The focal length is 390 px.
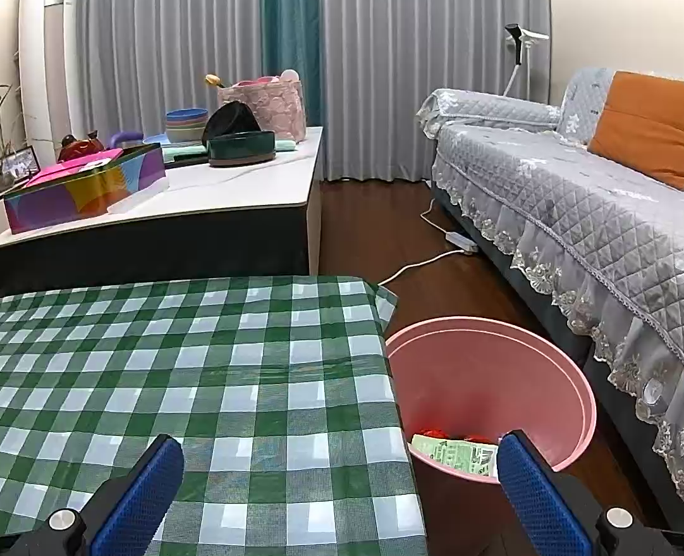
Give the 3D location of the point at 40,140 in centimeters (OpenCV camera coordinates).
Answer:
(-156.7, -79.7, 150.2)

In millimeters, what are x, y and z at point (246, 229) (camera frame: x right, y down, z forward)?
(-119, -63, 478)

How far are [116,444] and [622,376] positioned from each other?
0.698 meters

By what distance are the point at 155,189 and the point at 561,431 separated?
0.668m

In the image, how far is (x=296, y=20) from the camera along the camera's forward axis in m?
1.810

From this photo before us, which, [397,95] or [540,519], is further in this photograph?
[397,95]

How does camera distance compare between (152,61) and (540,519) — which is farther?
(152,61)

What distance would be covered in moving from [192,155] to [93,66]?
188.4cm

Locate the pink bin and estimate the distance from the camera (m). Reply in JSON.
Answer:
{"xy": [559, 359], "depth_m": 0.401}

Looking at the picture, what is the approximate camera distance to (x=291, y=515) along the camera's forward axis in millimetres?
212

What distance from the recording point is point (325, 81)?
2047 mm

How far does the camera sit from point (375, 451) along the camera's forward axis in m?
0.257

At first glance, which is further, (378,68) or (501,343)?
(378,68)

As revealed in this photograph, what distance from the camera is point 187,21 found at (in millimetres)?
1788

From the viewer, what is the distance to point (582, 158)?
41.04 inches

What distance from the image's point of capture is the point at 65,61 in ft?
4.824

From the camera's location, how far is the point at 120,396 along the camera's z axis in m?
0.306

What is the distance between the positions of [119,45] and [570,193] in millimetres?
2468
